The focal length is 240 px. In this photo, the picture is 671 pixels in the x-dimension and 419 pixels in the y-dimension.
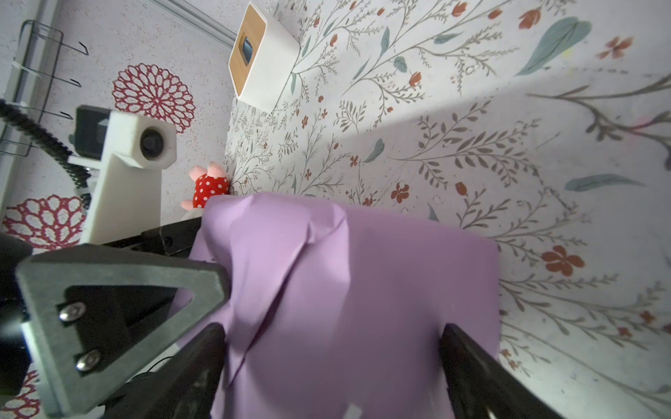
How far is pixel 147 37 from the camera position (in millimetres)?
593

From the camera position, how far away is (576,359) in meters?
0.112

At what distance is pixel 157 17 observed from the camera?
607 mm

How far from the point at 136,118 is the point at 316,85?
0.784 ft

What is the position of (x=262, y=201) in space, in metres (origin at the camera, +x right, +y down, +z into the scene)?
(-0.029, -0.002, 0.099)

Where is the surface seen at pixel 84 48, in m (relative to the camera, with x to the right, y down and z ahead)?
(-0.551, -0.324, 0.520)

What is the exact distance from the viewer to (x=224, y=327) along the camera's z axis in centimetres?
9.5

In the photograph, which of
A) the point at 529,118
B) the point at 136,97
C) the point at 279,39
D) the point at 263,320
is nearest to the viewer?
the point at 263,320

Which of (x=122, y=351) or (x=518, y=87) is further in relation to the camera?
(x=518, y=87)

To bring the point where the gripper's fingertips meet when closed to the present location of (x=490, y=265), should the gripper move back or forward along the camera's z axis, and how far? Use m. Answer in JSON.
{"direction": "forward", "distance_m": 0.039}

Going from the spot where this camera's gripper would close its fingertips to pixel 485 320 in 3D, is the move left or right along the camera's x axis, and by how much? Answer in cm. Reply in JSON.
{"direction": "right", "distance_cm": 8.1}

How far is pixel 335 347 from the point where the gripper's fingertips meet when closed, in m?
0.021

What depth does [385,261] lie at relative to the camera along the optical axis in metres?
0.086

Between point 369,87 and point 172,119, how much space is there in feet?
2.009

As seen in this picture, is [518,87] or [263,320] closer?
[263,320]

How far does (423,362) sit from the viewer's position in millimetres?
91

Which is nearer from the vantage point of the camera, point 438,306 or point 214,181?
point 438,306

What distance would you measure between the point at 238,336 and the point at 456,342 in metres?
0.080

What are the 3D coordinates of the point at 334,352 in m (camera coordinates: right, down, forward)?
(0.001, 0.044, 0.075)

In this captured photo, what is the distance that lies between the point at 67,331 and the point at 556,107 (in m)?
0.255

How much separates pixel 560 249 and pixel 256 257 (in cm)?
15.1

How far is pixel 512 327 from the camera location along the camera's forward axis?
0.430 ft

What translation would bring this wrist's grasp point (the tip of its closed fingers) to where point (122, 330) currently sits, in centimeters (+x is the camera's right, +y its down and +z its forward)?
(-9.4, 0.1, 0.9)

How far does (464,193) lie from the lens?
162 mm

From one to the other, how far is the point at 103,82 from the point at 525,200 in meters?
0.805

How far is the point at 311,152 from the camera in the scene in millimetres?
315

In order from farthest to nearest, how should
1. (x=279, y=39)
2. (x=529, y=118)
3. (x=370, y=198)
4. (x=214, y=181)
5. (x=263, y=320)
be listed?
1. (x=214, y=181)
2. (x=279, y=39)
3. (x=370, y=198)
4. (x=529, y=118)
5. (x=263, y=320)
